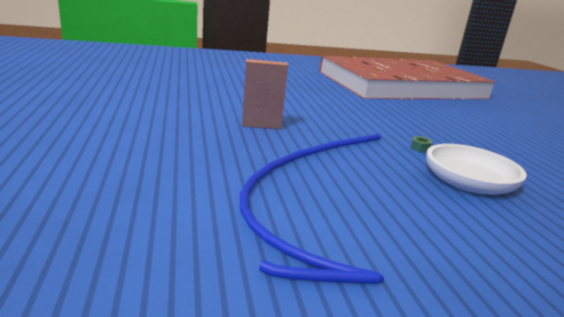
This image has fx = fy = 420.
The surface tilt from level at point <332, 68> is 89°.
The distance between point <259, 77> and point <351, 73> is 0.211m.
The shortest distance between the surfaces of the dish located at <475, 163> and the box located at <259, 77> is 0.124m.
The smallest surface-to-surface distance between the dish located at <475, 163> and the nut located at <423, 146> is 0.016m.
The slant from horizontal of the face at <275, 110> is 90°.
